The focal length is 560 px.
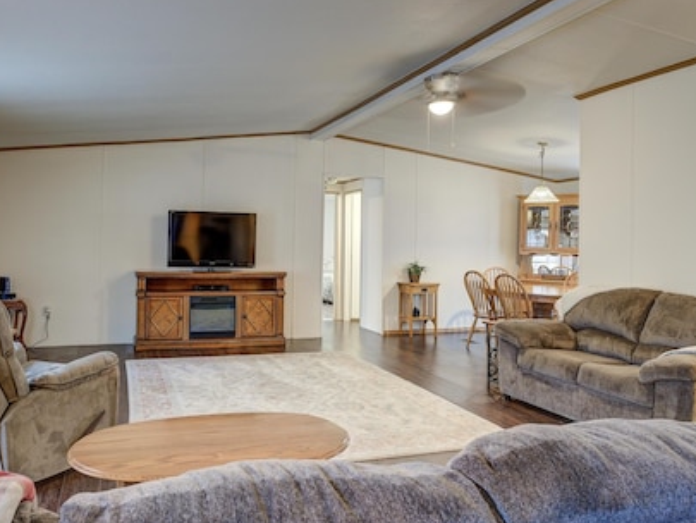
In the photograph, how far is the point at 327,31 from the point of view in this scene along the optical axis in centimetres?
335

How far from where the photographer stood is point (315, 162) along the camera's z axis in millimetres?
7199

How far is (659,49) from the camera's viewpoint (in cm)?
398

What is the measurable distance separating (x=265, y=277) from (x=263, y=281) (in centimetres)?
10

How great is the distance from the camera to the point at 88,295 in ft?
20.0

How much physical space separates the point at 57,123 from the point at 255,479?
16.8 ft

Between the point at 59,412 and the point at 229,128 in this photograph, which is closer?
the point at 59,412

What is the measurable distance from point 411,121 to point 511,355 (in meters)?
3.05

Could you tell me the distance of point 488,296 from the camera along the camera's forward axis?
6839 millimetres

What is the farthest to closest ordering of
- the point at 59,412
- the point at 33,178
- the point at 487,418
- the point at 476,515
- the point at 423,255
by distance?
the point at 423,255
the point at 33,178
the point at 487,418
the point at 59,412
the point at 476,515

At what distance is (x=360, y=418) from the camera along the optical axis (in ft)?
12.8

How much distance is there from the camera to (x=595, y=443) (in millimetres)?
868

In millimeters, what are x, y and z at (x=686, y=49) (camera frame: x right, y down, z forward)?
(2221, -1415, 3957)

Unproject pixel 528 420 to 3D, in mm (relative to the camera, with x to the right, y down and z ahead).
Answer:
(1200, 1074, 3966)

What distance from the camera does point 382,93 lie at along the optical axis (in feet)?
16.7

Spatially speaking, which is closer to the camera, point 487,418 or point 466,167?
point 487,418

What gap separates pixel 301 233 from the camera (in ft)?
23.3

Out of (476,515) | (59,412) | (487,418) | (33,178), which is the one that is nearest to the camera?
(476,515)

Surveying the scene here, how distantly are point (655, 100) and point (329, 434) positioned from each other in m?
3.70

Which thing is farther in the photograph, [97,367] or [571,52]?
[571,52]

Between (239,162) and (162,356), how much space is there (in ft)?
8.38

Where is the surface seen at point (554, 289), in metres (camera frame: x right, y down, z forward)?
(2.63, 0.36, 7.59)

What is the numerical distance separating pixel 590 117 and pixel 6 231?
5.97 metres
